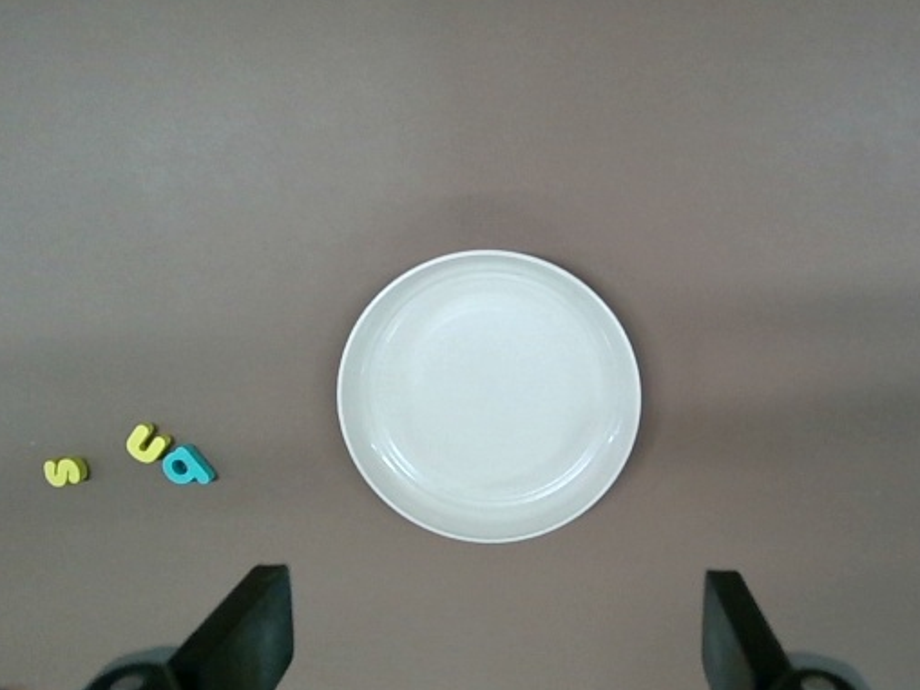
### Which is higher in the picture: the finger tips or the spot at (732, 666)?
The finger tips are higher in the picture.

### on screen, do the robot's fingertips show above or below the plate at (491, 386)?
In the picture, the robot's fingertips are below the plate at (491, 386).

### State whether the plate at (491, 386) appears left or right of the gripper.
The answer is left.

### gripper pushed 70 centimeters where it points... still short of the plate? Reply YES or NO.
NO

